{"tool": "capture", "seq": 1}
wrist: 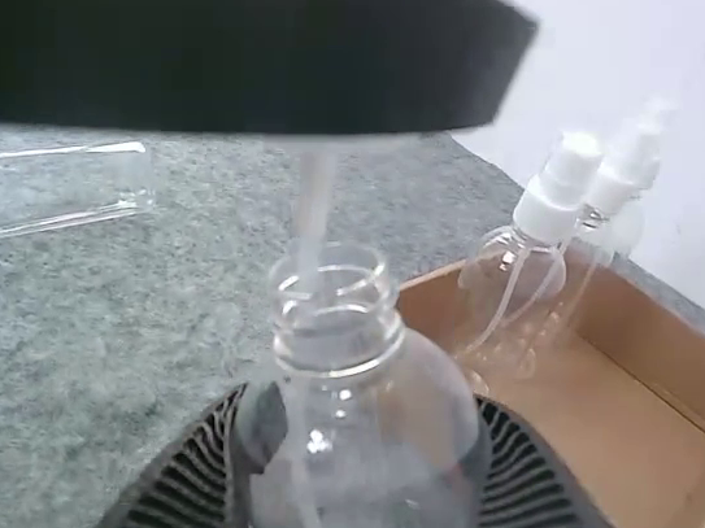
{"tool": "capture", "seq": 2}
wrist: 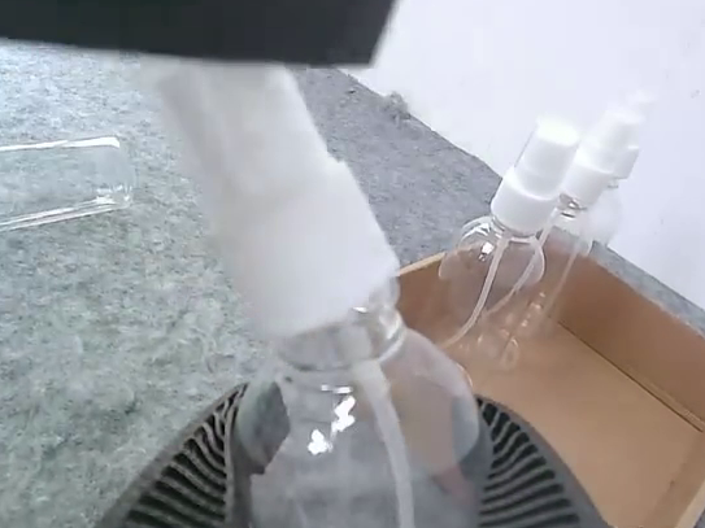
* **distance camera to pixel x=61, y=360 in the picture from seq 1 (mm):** 267
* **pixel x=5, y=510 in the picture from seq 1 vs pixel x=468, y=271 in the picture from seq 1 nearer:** pixel x=5, y=510 in the picture from seq 1
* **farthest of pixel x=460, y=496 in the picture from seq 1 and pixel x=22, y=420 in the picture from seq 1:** pixel x=22, y=420 in the picture from seq 1
